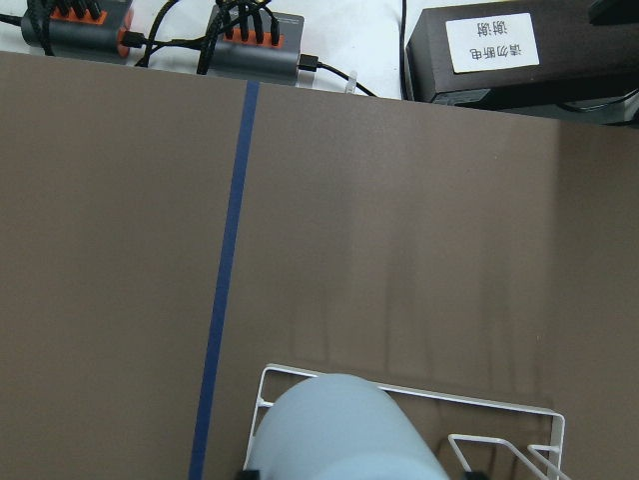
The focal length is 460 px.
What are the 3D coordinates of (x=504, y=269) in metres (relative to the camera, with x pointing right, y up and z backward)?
(0.145, -0.024, -0.365)

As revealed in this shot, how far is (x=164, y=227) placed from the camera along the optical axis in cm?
35.7

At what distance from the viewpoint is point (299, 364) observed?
351mm

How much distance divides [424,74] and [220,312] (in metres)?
0.286

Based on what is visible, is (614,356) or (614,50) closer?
(614,356)

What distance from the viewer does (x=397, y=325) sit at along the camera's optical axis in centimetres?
35.7

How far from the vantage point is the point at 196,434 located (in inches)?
13.54

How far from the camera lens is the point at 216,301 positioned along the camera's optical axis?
0.354 m

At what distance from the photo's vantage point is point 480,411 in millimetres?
353

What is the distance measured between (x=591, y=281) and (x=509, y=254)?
0.069 meters

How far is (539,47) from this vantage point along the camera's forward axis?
42.0cm

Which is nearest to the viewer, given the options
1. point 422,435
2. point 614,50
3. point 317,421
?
point 317,421

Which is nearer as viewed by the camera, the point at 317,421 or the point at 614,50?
the point at 317,421

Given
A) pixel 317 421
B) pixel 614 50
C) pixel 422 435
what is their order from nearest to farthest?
pixel 317 421 < pixel 422 435 < pixel 614 50

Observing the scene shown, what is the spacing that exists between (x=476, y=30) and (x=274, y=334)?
0.323m

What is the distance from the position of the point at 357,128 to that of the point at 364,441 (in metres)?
0.275

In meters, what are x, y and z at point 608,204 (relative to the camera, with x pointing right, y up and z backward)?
(0.233, 0.027, -0.373)

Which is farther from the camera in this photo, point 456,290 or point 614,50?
point 614,50

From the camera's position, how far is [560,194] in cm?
37.2

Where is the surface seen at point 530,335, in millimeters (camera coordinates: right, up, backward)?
(164, -76, -361)

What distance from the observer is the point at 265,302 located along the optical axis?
1.164 feet

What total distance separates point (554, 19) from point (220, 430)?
45.8 centimetres

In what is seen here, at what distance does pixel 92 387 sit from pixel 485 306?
306 millimetres
